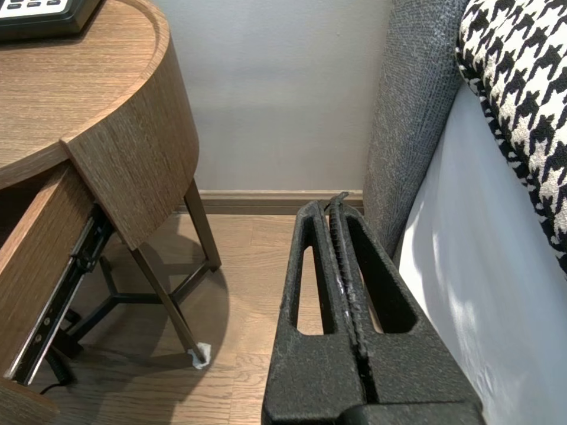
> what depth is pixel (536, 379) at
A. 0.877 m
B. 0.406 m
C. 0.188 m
C.
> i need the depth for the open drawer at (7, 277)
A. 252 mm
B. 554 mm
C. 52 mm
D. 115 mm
A.
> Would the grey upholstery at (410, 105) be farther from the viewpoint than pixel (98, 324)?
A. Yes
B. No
B.
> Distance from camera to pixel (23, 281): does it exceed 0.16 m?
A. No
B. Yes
B.
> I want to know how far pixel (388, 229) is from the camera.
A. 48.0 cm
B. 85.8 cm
A.
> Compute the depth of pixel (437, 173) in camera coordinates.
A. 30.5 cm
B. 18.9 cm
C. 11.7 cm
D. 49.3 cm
A.
